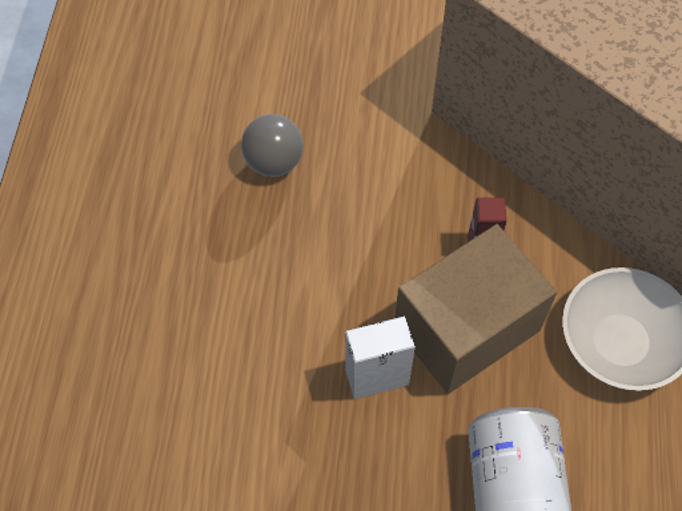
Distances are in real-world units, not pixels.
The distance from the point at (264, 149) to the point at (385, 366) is 18 cm.
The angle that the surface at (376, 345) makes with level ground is 0 deg.
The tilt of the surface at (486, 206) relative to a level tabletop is 0 deg.
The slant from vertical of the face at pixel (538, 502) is 81 deg.
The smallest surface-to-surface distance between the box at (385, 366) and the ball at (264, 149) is 14 cm.
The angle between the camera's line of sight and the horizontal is 63 deg.
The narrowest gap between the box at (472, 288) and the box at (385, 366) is 1 cm.
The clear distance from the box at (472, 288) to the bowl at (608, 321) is 1 cm.
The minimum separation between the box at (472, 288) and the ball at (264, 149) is 13 cm.
